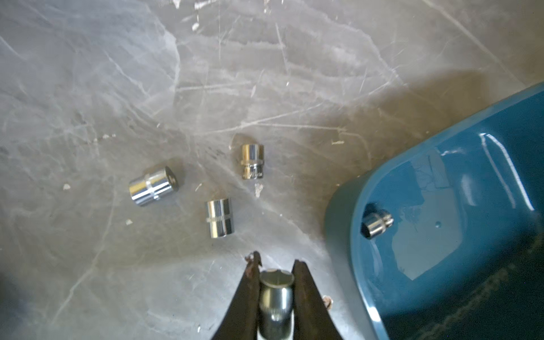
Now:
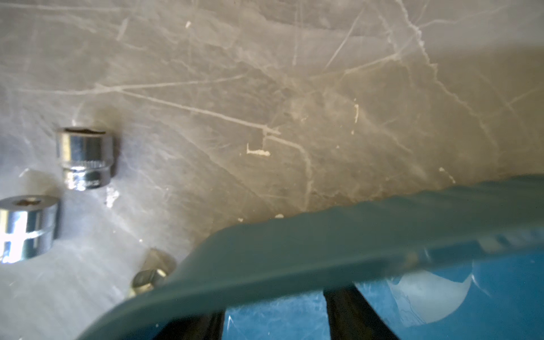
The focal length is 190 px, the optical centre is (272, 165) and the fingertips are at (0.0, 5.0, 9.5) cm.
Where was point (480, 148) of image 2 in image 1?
[439, 118]
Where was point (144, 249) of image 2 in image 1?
[284, 221]
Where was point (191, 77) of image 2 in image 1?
[294, 109]
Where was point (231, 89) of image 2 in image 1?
[316, 112]
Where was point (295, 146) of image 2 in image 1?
[355, 135]
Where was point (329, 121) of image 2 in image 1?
[368, 118]
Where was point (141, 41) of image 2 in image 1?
[264, 95]
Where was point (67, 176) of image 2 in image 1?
[247, 170]
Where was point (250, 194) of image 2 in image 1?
[339, 167]
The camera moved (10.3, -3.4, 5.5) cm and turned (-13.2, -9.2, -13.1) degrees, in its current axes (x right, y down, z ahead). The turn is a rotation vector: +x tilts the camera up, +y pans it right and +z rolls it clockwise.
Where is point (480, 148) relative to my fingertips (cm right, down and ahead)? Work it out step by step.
Same point in image 1: (439, 118)
Lens distortion: small
With the camera's turn undone = (439, 118) rotated by (13.2, 9.2, 13.1) degrees = (533, 110)
Shift in x = 533 − 480 = 53 px
Pixels from centre = 533 − 272 = 261 px
Depth = (focal length × move right − pixels from centre × move ahead) ÷ shift = (190 × 10.3 − 261 × 5.5) ÷ 53 = (1957 − 1435.5) ÷ 53 = 521.5 ÷ 53 = 9.8 cm
Right of the camera = (x − centre x) × depth ÷ focal length = (480 − 272) × 9.8 ÷ 190 = 10.7 cm
Down from the camera = (y − centre y) × depth ÷ focal length = (148 − 165) × 9.8 ÷ 190 = -0.9 cm
From the fingertips = (right, down, depth) − fingertips = (10.7, -0.9, 9.8) − (0.0, 5.0, 9.5) = (10.7, -5.9, 0.3) cm
Is that point where the fingertips would close? no
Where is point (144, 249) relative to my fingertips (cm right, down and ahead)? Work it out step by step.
Same point in image 1: (284, 221)
Lens distortion: small
With the camera's turn undone = (284, 221) rotated by (13.2, 9.2, 13.1) degrees = (306, 181)
Shift in x = 306 − 144 = 162 px
Pixels from centre = 306 − 272 = 34 px
Depth = (focal length × move right − pixels from centre × move ahead) ÷ shift = (190 × 10.3 − 34 × 5.5) ÷ 162 = (1957 − 187) ÷ 162 = 1770 ÷ 162 = 10.9 cm
Right of the camera ≈ -7.3 cm
Down from the camera ≈ 4.5 cm
From the fingertips = (right, down, depth) − fingertips = (-7.3, 4.5, 10.9) − (0.0, 5.0, 9.5) = (-7.3, -0.5, 1.4) cm
Is that point where the fingertips would close? no
